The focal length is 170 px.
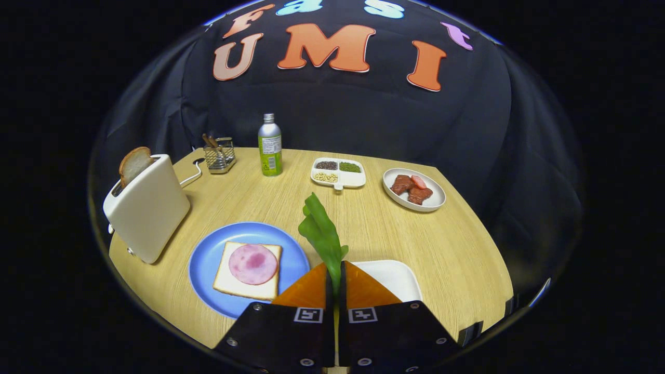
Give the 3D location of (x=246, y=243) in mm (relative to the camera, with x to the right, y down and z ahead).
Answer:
(-151, 94, 244)

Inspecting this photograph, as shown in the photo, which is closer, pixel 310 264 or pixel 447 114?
pixel 310 264

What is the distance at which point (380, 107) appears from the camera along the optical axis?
57.4 cm

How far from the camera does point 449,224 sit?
0.372 meters

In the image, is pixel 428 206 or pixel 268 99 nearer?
pixel 428 206

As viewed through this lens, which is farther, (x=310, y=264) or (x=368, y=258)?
(x=368, y=258)

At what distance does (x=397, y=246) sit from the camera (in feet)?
1.006

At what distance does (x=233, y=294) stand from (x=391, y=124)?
76.3 centimetres

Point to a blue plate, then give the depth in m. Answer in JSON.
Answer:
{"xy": [207, 260], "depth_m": 0.200}

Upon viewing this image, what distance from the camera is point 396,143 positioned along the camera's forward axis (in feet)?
2.210

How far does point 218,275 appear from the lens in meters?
0.178

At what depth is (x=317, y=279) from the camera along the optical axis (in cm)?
10.9

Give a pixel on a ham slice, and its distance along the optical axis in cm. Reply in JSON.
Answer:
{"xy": [253, 264], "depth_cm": 21.2}

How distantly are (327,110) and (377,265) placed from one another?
2.065 feet

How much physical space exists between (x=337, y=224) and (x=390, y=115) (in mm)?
541

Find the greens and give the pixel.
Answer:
(323, 234)

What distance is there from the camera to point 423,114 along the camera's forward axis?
1.856 feet

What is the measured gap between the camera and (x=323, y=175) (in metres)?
0.484

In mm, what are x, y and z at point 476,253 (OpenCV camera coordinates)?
(336, 164, 282)

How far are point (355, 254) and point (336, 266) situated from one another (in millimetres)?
172
